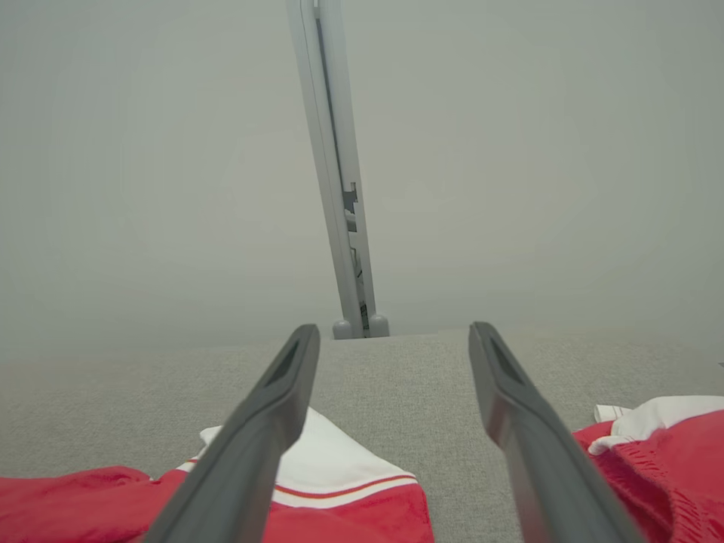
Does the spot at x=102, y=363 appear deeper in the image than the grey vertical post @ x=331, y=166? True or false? false
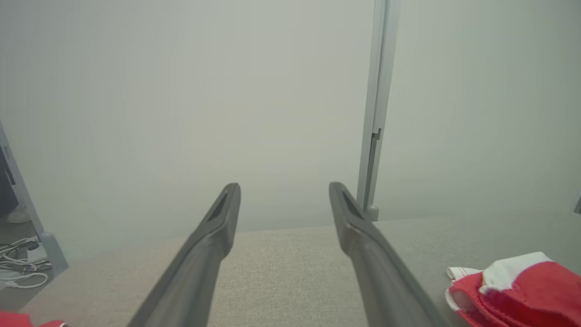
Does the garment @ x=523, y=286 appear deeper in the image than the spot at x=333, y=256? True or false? false
